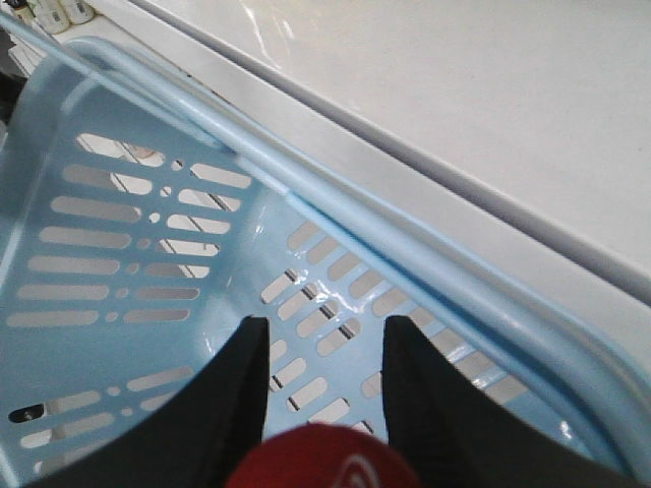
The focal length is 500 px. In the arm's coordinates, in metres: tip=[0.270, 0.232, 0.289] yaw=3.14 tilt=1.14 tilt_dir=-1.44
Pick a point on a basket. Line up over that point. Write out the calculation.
Basket: at (161, 221)
Going straight down, the gripper lands at: (352, 404)
Offset right in the image ≈ -0.121 m
Offset up in the image ≈ 0.146 m
Image right, in the arm's axes = (cos(yaw), sin(yaw)) = (cos(3.14), sin(3.14)) = (-1.000, 0.002)
Image up, in the arm's axes = (-sin(yaw), cos(yaw)) = (-0.002, -1.000)
Move = offset right · image right + offset up · image up = -0.121 · (-1.000, 0.002) + 0.146 · (-0.002, -1.000) = (0.121, -0.146) m
Target = tip + move = (0.270, 0.232) + (0.121, -0.146) = (0.391, 0.086) m
Distance to move = √(0.121² + (-0.146)²) = 0.190 m
Lined up already (within 0.02 m)? 0.190 ≥ 0.02, so no
